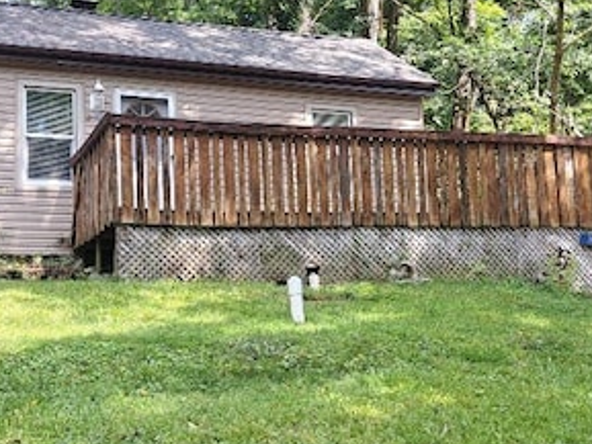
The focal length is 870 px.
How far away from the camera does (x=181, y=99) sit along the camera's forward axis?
1280 cm

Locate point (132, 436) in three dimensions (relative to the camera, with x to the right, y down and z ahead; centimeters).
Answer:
(-83, 109, 437)

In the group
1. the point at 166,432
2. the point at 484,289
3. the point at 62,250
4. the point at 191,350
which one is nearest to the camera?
the point at 166,432

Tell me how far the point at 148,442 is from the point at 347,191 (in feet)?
21.2

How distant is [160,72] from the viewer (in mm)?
12627

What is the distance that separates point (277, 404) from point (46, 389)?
1448 millimetres

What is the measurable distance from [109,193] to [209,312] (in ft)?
8.28

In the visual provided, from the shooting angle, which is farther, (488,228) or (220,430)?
(488,228)

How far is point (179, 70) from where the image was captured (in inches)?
497

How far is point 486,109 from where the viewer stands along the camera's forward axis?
1812 cm

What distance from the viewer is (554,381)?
18.9 feet

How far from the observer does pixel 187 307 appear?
7807 millimetres

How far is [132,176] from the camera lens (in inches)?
373

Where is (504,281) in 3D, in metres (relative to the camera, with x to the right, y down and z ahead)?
(2.53, 0.72, 10.58)

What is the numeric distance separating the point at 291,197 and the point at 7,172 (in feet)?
13.8

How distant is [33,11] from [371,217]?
6982 millimetres

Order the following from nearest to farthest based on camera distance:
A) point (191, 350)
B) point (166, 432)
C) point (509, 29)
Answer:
point (166, 432), point (191, 350), point (509, 29)

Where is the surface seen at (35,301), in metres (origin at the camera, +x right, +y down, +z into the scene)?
(-2.37, 0.73, 7.91)

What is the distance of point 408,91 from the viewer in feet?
45.7

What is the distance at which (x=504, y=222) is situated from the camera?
1091 centimetres

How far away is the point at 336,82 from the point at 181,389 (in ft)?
28.7

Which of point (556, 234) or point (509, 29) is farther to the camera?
point (509, 29)

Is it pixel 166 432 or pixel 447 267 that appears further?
pixel 447 267
